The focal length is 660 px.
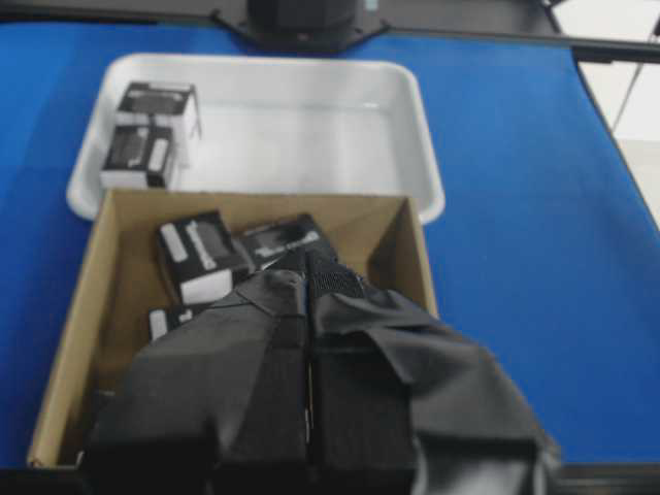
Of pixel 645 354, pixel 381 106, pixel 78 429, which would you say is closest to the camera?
pixel 78 429

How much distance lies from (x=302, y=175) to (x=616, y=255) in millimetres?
257

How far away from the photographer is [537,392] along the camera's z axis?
1.386ft

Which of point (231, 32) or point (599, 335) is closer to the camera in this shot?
point (599, 335)

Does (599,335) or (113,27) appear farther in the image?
(113,27)

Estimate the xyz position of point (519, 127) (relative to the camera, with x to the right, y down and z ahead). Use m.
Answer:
(0.189, -0.109, 0.615)

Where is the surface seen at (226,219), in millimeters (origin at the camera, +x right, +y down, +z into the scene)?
(-64, -17, 459)

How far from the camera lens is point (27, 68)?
2.064 ft

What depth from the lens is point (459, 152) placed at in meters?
0.585

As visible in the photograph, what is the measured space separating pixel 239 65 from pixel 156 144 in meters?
0.143

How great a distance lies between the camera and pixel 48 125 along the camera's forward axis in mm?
574

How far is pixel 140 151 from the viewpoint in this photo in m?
0.491

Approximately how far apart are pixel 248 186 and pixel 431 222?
152 millimetres

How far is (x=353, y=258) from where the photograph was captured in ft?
1.607

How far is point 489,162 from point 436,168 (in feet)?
0.261

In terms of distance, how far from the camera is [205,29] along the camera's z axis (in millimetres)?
692

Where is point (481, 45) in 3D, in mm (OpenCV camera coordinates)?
(178, -215, 713)

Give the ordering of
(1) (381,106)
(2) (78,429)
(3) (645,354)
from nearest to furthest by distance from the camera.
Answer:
(2) (78,429) → (3) (645,354) → (1) (381,106)

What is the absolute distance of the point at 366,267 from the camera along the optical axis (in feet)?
1.607

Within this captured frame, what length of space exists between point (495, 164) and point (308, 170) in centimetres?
16.5

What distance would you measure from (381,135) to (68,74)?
0.996ft

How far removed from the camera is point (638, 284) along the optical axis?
490mm

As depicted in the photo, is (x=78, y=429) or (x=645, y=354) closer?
(x=78, y=429)
